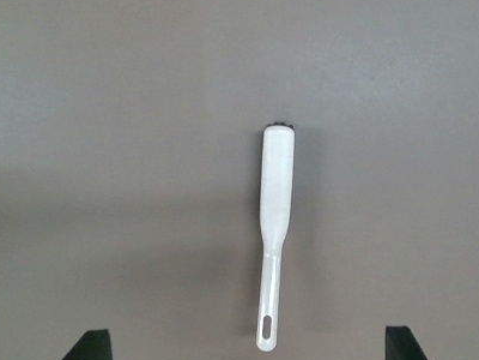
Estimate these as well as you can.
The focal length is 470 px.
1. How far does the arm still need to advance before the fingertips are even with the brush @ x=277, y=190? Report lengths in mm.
420 mm
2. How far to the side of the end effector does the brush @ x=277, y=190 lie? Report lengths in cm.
Right 1.2 cm
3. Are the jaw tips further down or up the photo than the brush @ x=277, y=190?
Down
